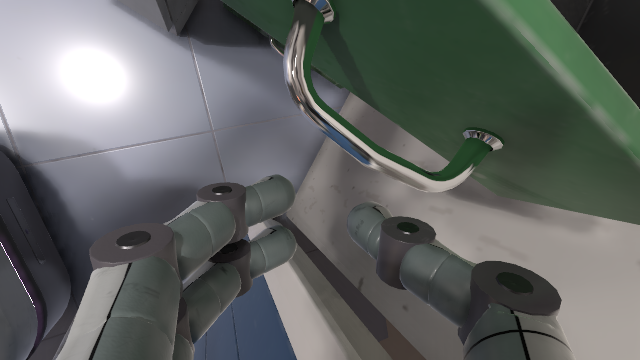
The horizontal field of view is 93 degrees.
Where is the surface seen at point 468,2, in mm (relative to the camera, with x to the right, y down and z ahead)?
(42, -50, 87)

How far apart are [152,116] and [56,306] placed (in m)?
0.44

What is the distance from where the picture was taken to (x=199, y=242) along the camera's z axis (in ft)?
0.27

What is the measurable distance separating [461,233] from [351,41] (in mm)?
272

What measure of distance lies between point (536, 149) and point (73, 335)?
0.18m

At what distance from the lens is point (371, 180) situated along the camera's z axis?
0.55 m

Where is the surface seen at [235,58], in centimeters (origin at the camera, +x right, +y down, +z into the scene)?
(-21.1, -30.4, 76.5)

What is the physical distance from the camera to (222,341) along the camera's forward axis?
50.8cm

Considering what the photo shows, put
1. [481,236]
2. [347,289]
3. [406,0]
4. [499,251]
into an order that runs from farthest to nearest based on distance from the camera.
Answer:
1. [347,289]
2. [481,236]
3. [499,251]
4. [406,0]

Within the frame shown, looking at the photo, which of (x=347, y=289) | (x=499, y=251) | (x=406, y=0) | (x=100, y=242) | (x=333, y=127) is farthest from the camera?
(x=347, y=289)

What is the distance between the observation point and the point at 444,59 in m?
0.12

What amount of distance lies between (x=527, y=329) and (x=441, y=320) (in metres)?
0.28

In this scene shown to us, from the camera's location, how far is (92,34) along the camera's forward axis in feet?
2.17

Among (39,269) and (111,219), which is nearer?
(39,269)

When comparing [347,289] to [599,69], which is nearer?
[599,69]

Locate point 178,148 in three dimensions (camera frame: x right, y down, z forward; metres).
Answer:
(-0.346, -0.077, 0.748)

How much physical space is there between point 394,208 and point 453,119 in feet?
1.01

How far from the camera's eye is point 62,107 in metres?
0.66

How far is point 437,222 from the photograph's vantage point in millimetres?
373

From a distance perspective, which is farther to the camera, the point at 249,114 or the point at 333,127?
the point at 249,114

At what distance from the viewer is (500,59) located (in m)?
0.10

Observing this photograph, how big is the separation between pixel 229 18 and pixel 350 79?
703 millimetres

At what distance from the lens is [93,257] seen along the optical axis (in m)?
0.07
